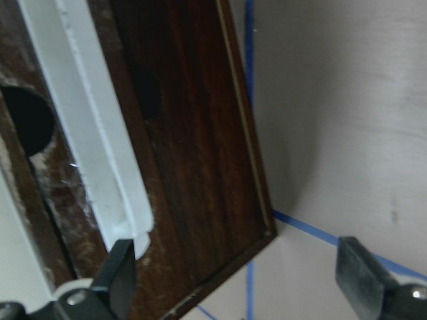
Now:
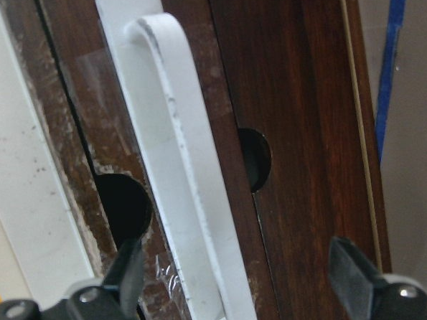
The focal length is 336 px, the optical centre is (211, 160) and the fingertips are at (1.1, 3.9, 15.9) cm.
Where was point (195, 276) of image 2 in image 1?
[98, 182]
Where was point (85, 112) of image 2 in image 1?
out of view
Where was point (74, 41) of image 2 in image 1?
out of view
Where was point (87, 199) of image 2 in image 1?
out of view
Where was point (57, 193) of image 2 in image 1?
out of view
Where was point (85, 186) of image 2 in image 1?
out of view
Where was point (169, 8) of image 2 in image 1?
out of view
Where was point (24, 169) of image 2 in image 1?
out of view
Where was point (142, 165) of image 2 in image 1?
[43, 81]
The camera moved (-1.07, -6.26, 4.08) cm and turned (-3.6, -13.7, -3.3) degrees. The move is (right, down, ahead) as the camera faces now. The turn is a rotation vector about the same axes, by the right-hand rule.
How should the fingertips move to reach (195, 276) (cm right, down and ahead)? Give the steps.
In image 1: (98, 182)
Lens distortion: small
With the camera's turn undone = (98, 182) rotated by (3.6, 13.7, 3.3) degrees = (182, 156)
Disparity in y = 156 - 276 = -120 px
Pixels from centre = 156 - 160 = -4 px
Depth = (focal length * move down - pixels from centre * move ahead) / disparity = (336 * (-6.26) - (-4) * 4.08) / (-120) = (-2103.36 - (-16.32)) / (-120) = -2087.04 / (-120) = 17.4 cm
Right of the camera = (x - centre x) * depth / focal length = (195 - 211) * 17.4 / 336 = -0.8 cm
Down from the camera = (y - centre y) * depth / focal length = (276 - 160) * 17.4 / 336 = 6.0 cm
Offset = (right, down, depth) - fingertips = (-0.8, 6.0, 17.4) - (1.1, 3.9, 15.9) = (-1.9, 2.1, 1.5) cm
Is that point where the fingertips would close? no
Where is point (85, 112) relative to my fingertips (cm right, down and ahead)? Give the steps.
In image 1: out of view, so can't triangulate
Depth by eye ≈ 14.6 cm
Right of the camera = (x - centre x) * depth / focal length = (85 - 211) * 14.6 / 336 = -5.5 cm
Down from the camera = (y - centre y) * depth / focal length = (112 - 160) * 14.6 / 336 = -2.1 cm
Offset = (right, down, depth) - fingertips = (-5.5, -2.1, 14.6) - (1.1, 3.9, 15.9) = (-6.6, -6.0, -1.3) cm
Is that point where the fingertips would close? no
